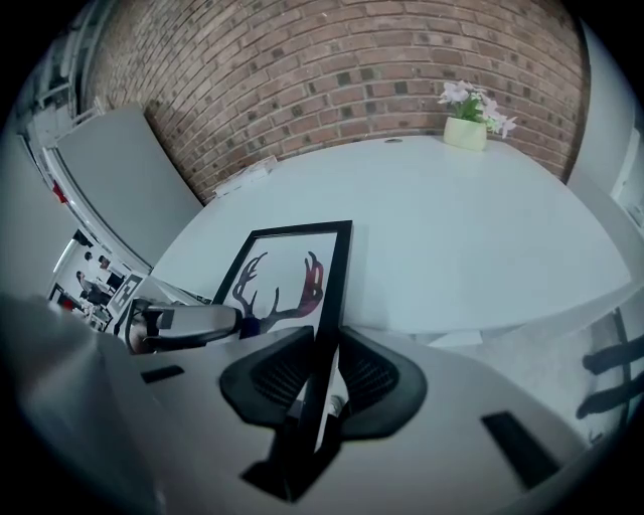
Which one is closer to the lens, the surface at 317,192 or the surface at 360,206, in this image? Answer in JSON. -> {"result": "surface at 360,206"}
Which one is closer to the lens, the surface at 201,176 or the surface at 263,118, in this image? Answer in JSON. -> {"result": "surface at 263,118"}
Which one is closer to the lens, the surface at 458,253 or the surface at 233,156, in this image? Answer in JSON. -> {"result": "surface at 458,253"}
